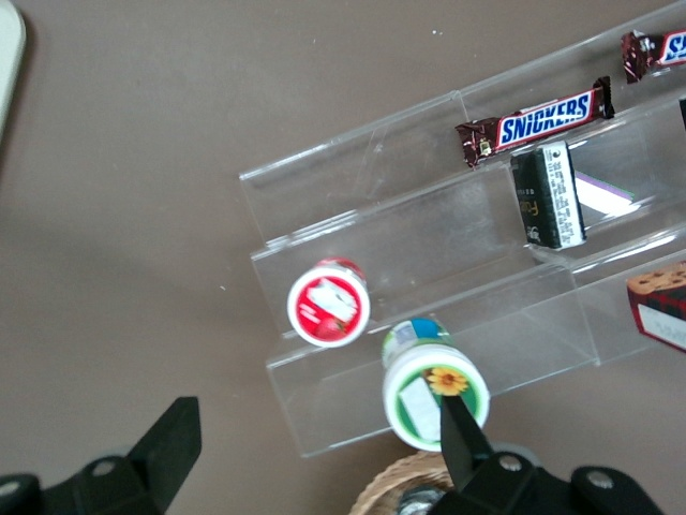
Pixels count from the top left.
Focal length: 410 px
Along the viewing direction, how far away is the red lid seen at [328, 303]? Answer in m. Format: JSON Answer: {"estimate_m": 0.277}
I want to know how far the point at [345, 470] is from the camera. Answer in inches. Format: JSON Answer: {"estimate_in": 18.5}
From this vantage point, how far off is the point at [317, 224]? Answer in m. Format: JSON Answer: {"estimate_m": 0.442}
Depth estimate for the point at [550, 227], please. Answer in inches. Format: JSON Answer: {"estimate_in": 11.7}
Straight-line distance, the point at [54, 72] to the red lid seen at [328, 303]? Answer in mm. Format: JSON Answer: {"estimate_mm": 411}
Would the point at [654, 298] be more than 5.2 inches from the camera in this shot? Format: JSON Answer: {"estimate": true}
